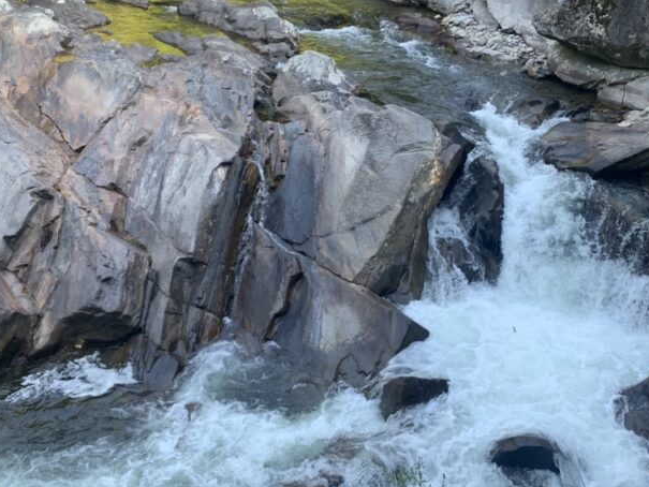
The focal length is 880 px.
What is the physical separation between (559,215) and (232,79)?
4.84m

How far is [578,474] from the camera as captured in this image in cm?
876

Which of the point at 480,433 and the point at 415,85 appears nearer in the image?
the point at 480,433

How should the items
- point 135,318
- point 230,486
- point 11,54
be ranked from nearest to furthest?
1. point 230,486
2. point 135,318
3. point 11,54

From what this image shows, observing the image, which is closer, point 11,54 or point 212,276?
point 212,276

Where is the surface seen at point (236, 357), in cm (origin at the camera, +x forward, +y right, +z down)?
(1014, -100, 130)

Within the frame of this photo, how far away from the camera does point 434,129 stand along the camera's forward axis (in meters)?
11.5

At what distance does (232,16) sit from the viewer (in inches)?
638

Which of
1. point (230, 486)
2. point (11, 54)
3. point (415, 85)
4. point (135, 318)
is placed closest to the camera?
point (230, 486)

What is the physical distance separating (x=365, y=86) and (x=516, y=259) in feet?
14.4

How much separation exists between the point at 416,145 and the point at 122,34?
6.54 meters

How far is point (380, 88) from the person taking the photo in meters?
14.5

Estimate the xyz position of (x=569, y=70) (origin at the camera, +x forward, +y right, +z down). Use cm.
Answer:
(1495, 424, -300)

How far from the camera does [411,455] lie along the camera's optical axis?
8.90 metres

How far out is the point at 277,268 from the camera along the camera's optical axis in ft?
34.6

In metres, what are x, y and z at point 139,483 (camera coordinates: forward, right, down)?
(8.49, -1.75, 2.27)

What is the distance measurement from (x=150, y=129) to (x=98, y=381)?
320cm

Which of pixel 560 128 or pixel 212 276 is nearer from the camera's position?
pixel 212 276

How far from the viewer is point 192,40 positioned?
14.8 m

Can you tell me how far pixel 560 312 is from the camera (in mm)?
11313

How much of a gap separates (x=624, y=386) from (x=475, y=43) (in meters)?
8.87

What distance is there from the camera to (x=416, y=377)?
31.9 ft

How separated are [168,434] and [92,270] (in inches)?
83.7
